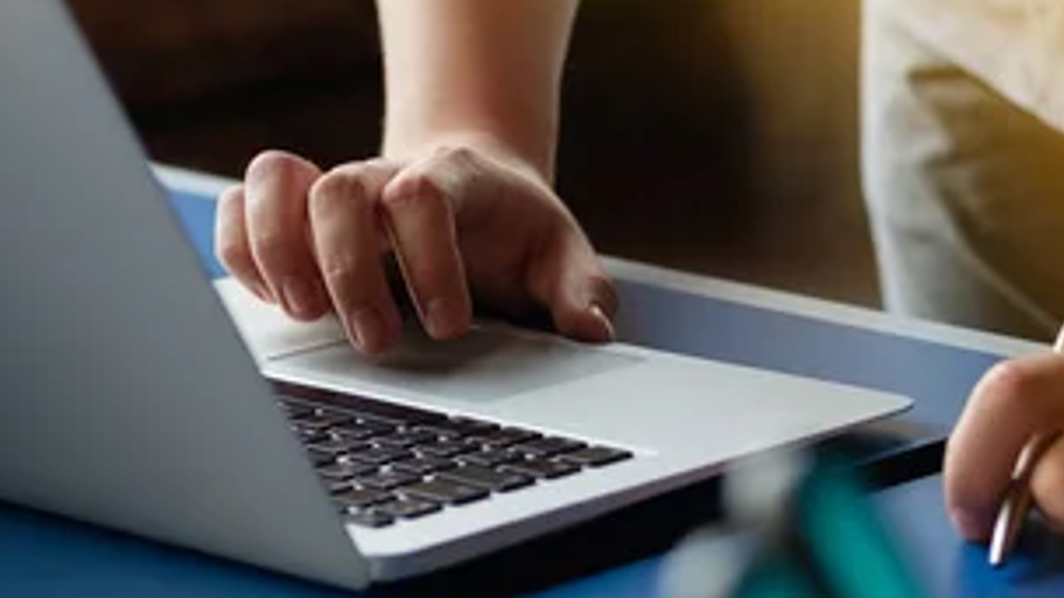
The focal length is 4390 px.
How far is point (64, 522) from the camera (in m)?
1.643
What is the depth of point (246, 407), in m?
1.492
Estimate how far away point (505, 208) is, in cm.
191.3
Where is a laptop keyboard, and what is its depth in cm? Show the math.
Position in the image: (421, 456)
Edges: (302, 442), (624, 459)
Span in pixels = √((624 - 302)² + (459 - 442)²) = 322 px
Physical span ≈ 12.1 cm
Distance = focal length · physical span / span in pixels = 4390 · 12.1 / 322 = 165.0 cm
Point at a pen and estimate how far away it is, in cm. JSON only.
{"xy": [1034, 452], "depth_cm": 158.9}
